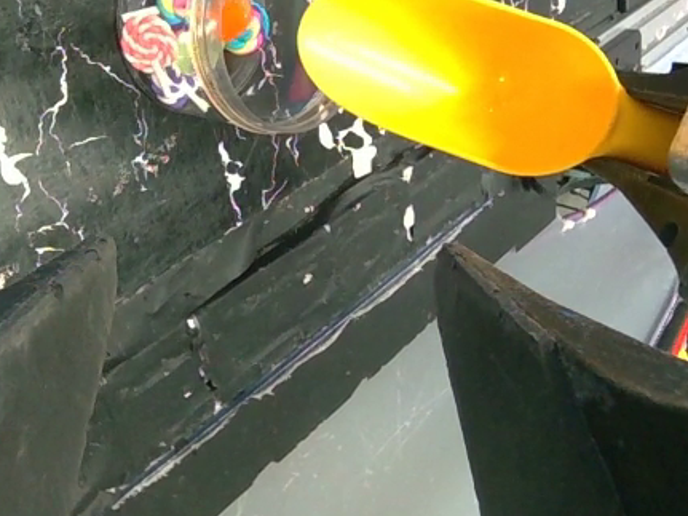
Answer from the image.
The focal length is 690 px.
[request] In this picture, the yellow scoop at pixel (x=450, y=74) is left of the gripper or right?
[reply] right
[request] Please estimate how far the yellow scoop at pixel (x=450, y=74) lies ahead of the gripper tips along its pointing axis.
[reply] 4.8 in
